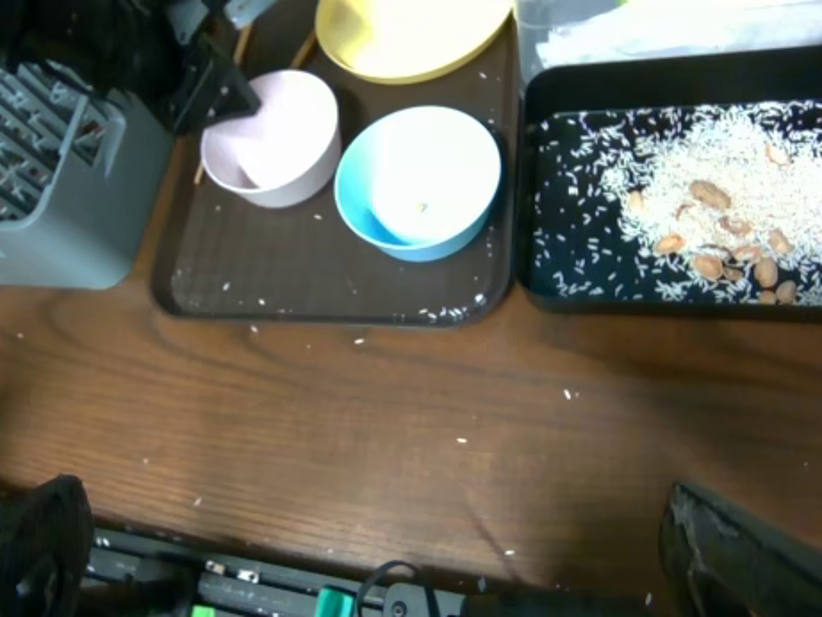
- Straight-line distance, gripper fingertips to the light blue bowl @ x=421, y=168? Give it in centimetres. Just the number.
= 39.0
